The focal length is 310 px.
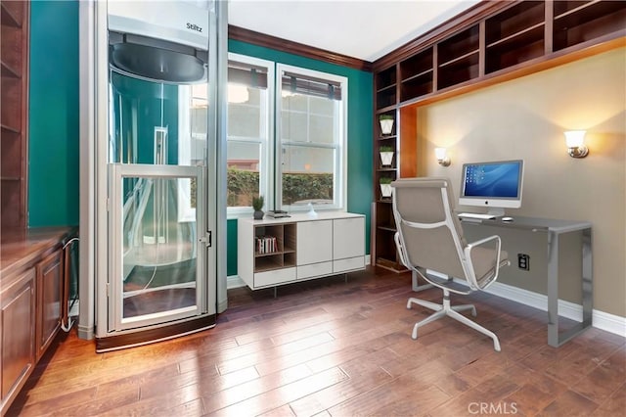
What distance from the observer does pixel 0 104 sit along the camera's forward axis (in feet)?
6.97

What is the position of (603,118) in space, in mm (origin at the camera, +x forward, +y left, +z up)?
(2352, -2218, 682)

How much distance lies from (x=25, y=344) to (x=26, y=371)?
0.44 feet

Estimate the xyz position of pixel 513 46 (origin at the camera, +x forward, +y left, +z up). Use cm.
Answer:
(290, -188, 152)

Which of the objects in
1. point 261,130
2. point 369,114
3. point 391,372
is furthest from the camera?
point 369,114

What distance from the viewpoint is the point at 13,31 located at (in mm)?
2215

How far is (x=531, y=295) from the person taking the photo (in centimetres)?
282

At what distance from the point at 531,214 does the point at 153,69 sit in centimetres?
342

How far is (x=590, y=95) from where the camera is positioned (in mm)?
2416

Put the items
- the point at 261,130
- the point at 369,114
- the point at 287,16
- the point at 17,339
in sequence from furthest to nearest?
the point at 369,114
the point at 261,130
the point at 287,16
the point at 17,339

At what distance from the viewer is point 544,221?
2473mm

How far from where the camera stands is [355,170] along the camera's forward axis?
412 centimetres

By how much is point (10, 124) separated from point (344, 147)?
10.3 ft

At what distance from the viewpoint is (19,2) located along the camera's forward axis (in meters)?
2.26

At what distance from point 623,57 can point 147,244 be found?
371 centimetres

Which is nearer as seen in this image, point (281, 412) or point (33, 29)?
point (281, 412)

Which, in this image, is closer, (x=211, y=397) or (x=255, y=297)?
(x=211, y=397)

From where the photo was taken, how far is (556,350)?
81.2 inches

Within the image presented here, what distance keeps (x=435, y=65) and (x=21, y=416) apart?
4.14m

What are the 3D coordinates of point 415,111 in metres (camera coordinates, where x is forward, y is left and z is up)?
(3.93, -1.30, 1.24)

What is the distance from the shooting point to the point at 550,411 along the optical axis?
59.5 inches

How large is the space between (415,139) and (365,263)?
170 centimetres
